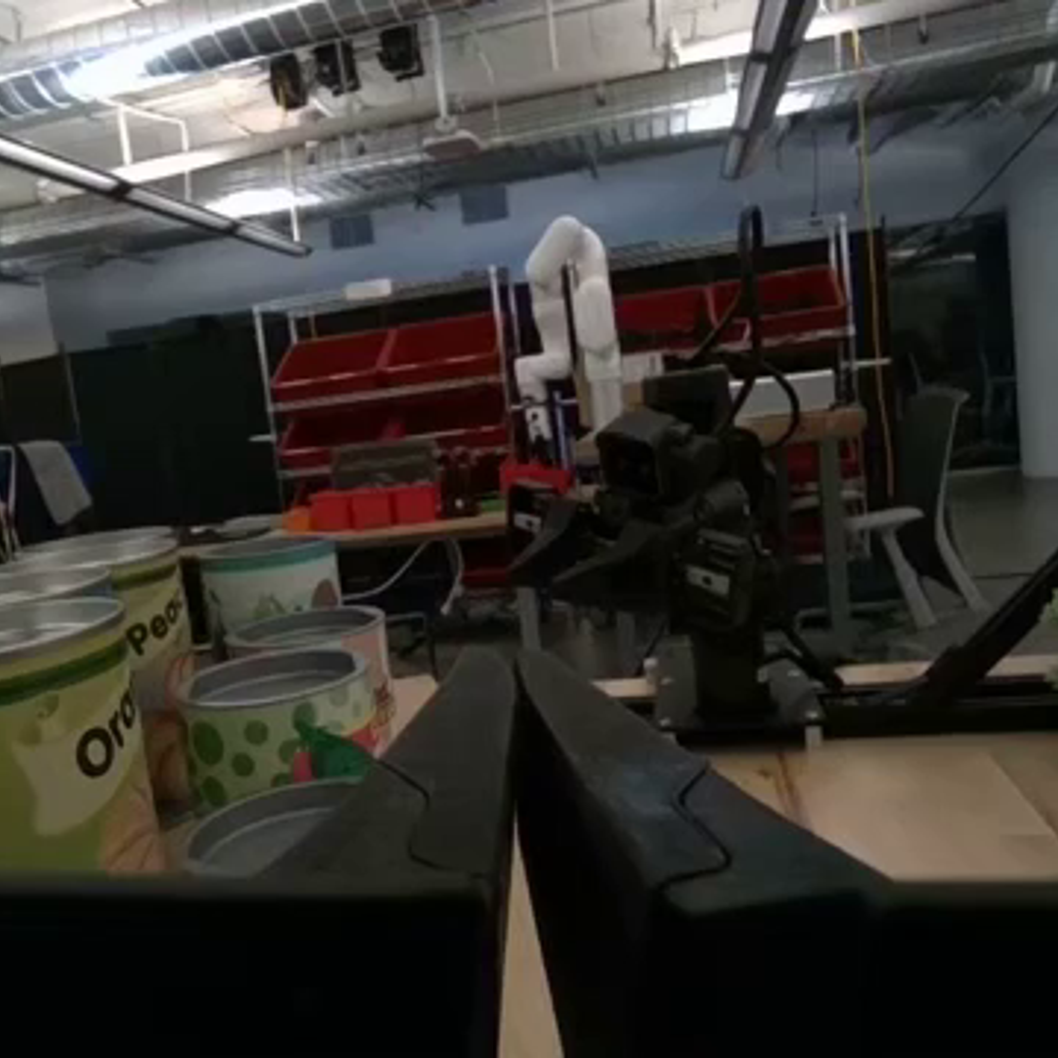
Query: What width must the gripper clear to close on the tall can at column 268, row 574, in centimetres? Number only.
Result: 3.3
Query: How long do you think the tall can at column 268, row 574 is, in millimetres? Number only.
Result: 56
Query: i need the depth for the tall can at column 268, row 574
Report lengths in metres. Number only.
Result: 0.407
